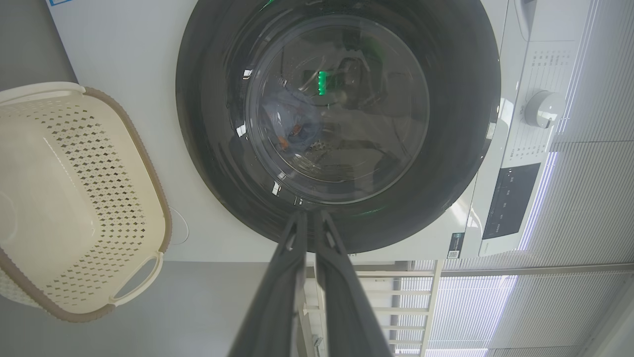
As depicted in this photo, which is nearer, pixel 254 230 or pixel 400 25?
pixel 400 25

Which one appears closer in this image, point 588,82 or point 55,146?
point 55,146

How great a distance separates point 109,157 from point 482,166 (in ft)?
2.155

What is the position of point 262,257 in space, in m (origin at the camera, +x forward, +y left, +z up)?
(0.527, 0.119, -0.176)

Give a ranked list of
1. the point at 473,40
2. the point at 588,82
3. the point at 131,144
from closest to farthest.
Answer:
the point at 473,40 → the point at 131,144 → the point at 588,82

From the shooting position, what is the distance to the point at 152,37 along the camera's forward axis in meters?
0.372

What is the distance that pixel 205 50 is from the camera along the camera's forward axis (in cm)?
34.4

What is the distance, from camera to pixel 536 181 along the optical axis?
44.5cm

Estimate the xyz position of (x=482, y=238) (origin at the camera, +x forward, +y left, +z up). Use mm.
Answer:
(482, -344, -124)

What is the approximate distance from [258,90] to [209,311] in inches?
29.38

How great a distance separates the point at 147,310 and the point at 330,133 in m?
0.585

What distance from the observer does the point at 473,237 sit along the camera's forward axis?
480 mm

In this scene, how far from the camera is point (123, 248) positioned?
0.427 meters

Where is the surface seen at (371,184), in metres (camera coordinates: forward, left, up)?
(0.439, -0.102, -0.012)

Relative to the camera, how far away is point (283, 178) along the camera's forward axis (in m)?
0.454

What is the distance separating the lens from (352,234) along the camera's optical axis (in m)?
0.445

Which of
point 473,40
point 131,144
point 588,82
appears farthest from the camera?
point 588,82

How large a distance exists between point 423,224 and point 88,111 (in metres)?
0.570

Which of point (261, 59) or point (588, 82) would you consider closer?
point (261, 59)

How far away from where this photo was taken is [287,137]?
16.75 inches

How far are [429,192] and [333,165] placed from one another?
0.170 metres

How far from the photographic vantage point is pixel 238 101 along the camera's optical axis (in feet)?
1.265

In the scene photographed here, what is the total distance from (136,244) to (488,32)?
65.7 cm
